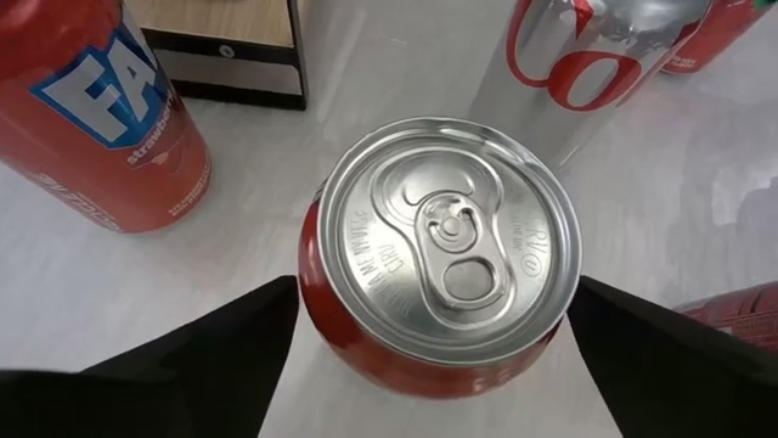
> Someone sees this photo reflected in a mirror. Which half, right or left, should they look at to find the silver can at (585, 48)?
left
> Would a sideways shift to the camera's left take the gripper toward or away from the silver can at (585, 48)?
away from
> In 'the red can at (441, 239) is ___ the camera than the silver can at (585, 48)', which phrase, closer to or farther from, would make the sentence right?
closer to
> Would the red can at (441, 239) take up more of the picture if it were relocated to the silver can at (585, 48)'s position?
no
